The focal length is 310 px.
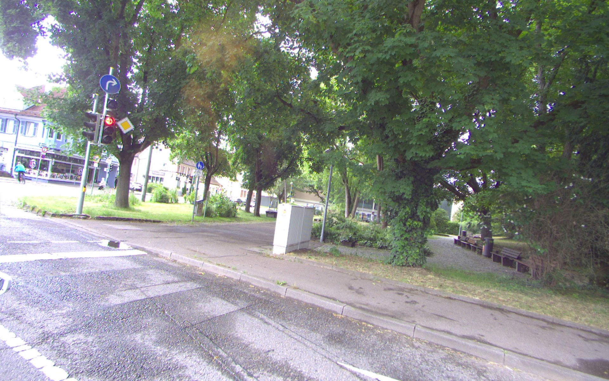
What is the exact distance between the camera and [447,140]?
26.6ft

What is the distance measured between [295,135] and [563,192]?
7.16 metres

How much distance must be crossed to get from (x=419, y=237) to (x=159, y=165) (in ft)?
193

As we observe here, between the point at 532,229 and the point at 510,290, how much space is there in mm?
1764

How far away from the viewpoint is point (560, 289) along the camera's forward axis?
8263 millimetres

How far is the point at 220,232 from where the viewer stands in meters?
12.7

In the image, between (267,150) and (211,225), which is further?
(267,150)

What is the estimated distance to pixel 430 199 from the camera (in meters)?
8.21

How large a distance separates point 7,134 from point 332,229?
43.5 meters

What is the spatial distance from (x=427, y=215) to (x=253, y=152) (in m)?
21.3

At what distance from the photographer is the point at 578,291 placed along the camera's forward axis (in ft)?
27.0

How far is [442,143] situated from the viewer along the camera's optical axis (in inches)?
322

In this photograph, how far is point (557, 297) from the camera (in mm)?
7166

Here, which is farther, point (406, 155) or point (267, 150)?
point (267, 150)

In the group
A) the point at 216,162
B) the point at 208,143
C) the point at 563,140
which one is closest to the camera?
the point at 563,140

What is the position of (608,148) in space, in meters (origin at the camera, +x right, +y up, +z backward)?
(8.56, 1.38, -8.86)

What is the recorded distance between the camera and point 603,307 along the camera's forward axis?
6.60 metres

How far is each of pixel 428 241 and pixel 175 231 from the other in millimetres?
8502

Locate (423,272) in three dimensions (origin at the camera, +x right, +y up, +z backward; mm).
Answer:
(3060, -1834, -8152)

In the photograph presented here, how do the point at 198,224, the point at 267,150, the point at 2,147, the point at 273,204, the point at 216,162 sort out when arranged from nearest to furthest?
the point at 198,224 → the point at 267,150 → the point at 216,162 → the point at 273,204 → the point at 2,147

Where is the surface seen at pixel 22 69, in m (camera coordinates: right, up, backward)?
(-12.29, 5.42, -13.56)

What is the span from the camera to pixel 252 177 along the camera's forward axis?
27661 mm

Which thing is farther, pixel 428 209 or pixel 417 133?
pixel 428 209
